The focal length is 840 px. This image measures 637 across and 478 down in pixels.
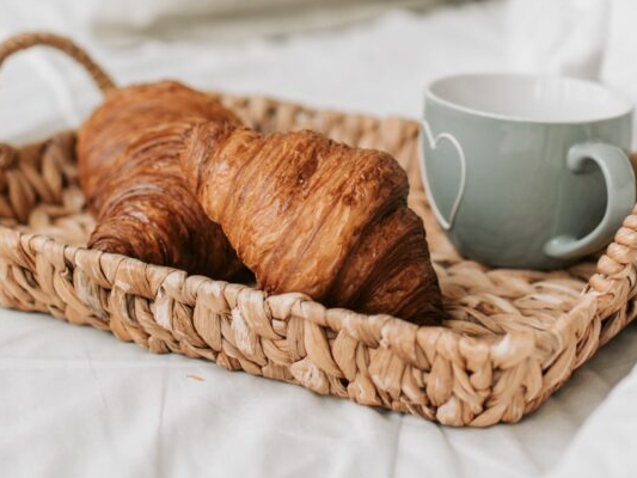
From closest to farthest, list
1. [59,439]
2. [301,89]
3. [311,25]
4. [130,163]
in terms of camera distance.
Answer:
[59,439] < [130,163] < [301,89] < [311,25]

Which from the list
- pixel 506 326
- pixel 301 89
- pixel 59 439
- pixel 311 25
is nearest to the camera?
pixel 59 439

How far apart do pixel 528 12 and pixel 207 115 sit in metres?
0.46

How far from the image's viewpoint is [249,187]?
445mm

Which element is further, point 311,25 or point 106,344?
point 311,25

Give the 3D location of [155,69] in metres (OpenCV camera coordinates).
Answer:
(-0.19, -0.20, 0.99)

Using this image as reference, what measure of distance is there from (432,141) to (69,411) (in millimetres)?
279

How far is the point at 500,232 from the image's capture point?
53 cm

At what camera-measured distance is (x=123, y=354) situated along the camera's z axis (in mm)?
464

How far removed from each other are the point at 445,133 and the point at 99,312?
0.24 meters

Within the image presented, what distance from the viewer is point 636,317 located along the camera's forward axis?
0.49m

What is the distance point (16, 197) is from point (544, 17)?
1.69ft

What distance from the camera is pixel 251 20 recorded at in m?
1.11

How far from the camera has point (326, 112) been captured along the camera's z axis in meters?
0.69

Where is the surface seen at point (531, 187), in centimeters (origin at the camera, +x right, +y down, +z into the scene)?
(13, -3, 51)

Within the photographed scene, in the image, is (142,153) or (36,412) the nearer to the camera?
(36,412)

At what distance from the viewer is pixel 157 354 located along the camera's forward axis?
0.46 meters

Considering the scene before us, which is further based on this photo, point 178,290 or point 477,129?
point 477,129

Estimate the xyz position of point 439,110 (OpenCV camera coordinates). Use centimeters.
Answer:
(8, -8, 53)

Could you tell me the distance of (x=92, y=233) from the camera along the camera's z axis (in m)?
0.49

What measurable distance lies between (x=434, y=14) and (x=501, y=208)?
693mm

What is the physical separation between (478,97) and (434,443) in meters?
0.30

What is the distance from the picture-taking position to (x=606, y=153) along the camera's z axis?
18.8 inches
